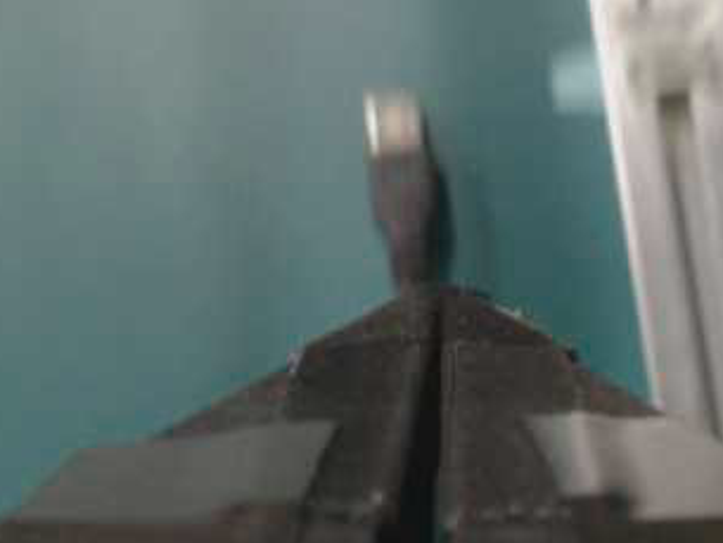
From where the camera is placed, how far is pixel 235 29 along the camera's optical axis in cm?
39.6

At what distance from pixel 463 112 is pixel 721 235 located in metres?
0.078

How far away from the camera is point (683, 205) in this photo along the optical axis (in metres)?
0.333

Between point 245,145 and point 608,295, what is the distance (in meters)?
0.098

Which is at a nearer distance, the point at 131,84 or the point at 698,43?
the point at 698,43

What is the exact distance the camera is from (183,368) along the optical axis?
372mm

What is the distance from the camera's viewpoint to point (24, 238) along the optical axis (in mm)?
390

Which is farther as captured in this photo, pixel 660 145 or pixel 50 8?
pixel 50 8

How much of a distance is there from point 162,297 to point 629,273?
113 millimetres

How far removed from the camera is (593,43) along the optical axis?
1.230ft

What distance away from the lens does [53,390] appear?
1.236 ft

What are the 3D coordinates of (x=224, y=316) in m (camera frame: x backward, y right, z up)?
(-0.373, -0.033, -0.011)

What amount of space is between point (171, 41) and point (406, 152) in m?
0.073

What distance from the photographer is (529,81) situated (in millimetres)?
376

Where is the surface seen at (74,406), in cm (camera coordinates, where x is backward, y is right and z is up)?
(-37.4, -6.8, -3.2)

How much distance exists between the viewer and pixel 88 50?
1.320ft

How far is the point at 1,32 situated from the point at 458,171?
0.128m

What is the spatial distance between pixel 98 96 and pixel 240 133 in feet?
0.130

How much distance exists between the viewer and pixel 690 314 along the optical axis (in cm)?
32.6

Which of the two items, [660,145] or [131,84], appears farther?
[131,84]

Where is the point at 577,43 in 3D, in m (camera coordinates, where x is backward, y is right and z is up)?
(-0.376, 0.053, 0.056)
